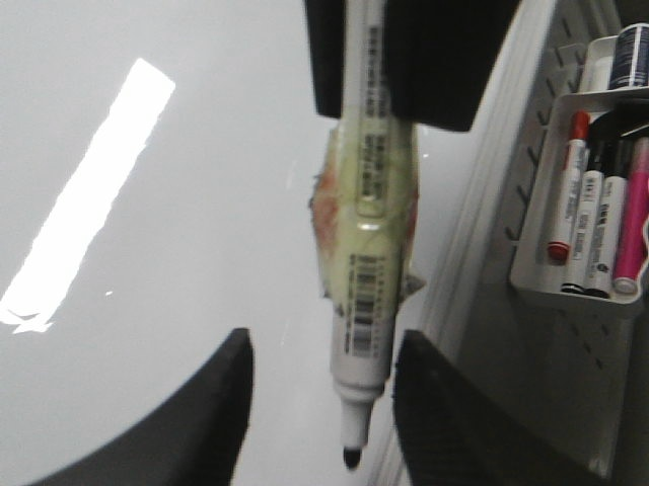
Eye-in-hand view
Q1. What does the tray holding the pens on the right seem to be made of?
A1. White plastic

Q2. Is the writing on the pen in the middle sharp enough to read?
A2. No, it's too blurry

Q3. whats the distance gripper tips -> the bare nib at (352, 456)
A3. ~2.9 cm

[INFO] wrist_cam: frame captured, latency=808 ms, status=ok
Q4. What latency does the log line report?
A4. 808 ms

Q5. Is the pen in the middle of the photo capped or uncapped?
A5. The pen is uncapped, with its dark tip showing.

